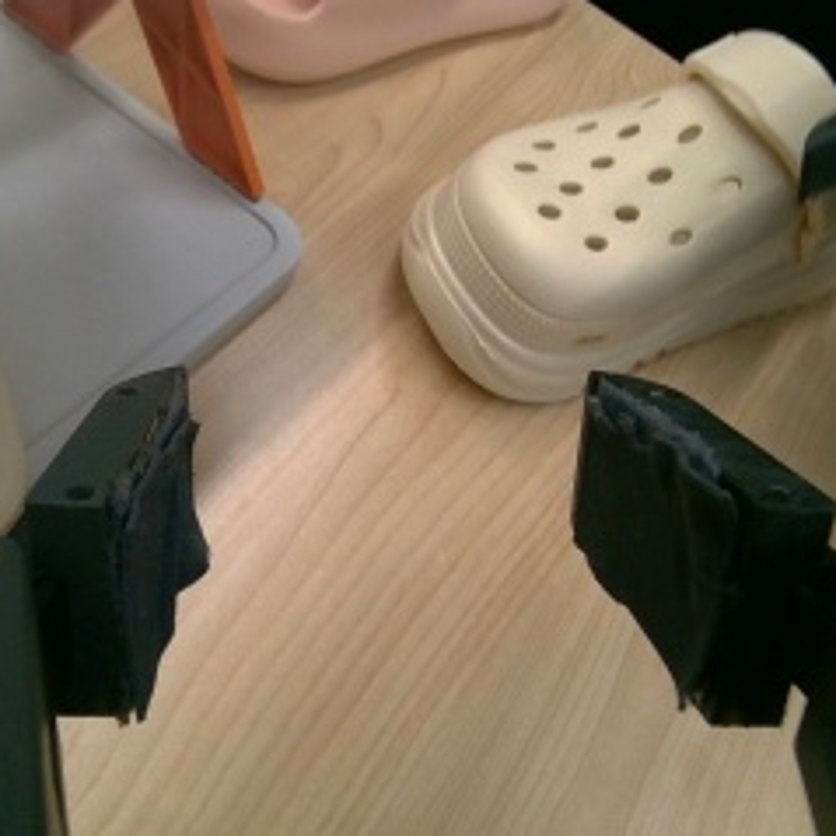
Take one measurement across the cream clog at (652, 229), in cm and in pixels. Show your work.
Physical span ≈ 10.4 cm
Opposite edges: (599, 109), (699, 336)
Span in pixels = √((699 − 599)² + (336 − 109)²) = 248 px
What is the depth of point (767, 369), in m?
0.34
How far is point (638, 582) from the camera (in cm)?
9.1
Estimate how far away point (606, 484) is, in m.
0.10
